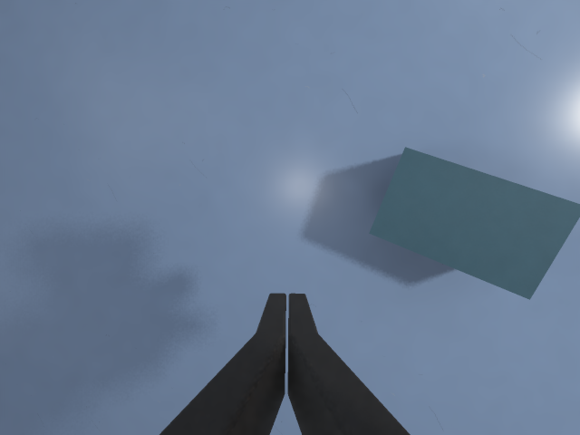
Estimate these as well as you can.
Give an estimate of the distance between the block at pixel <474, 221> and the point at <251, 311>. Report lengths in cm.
I'd say 20.8 centimeters.

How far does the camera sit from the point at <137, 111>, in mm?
307 millimeters, roughly.

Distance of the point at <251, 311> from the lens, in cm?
Somewhere near 29.6 centimeters.

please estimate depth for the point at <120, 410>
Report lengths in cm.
I'd say 38.2 centimeters.

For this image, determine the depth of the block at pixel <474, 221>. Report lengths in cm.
Looks like 15.4 centimeters.

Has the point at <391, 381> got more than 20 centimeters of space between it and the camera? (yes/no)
Yes

